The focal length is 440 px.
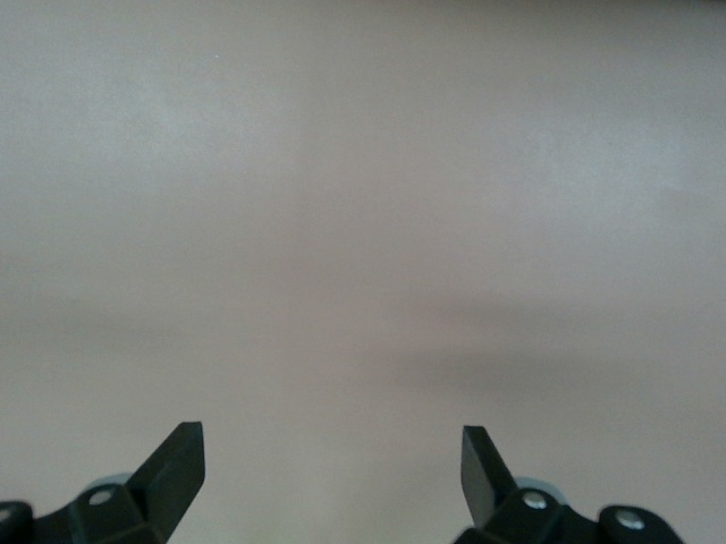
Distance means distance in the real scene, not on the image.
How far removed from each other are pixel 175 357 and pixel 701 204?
28.77 inches

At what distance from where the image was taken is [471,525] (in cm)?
65.6

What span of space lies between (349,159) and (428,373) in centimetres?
30.5

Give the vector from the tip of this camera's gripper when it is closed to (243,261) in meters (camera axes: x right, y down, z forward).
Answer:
(-0.146, -0.076, 0.399)

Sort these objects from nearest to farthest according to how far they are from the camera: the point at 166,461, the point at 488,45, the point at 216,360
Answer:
1. the point at 166,461
2. the point at 488,45
3. the point at 216,360

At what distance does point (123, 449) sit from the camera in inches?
23.78

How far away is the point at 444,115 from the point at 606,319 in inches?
14.03

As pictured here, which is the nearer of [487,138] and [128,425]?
[487,138]

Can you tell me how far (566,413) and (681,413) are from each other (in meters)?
0.174

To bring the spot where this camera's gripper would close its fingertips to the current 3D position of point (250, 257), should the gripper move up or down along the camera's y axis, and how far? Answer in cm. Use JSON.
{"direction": "up", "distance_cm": 8.0}

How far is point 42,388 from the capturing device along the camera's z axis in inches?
22.86

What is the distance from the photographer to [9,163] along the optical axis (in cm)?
52.5

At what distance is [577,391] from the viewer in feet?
2.045

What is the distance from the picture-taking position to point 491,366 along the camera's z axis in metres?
0.609

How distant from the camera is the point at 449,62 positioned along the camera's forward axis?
530 mm

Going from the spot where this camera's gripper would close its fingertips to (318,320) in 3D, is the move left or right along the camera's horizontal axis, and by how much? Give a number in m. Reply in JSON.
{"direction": "left", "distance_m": 0.052}

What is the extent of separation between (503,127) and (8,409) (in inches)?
29.45

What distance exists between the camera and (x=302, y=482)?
628 mm

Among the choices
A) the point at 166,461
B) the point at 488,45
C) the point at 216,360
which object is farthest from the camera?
the point at 216,360

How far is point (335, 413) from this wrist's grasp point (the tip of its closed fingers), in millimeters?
467

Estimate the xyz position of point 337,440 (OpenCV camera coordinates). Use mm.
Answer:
(-40, 235, 618)

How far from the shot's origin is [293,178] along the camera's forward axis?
21.51 inches

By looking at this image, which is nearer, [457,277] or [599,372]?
[457,277]

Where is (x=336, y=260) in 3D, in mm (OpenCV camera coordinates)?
(-38, -18, 569)

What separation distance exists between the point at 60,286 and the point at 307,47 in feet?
1.416

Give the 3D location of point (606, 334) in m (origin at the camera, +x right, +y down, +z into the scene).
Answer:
(0.336, 0.085, 0.609)

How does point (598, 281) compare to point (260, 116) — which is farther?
point (598, 281)
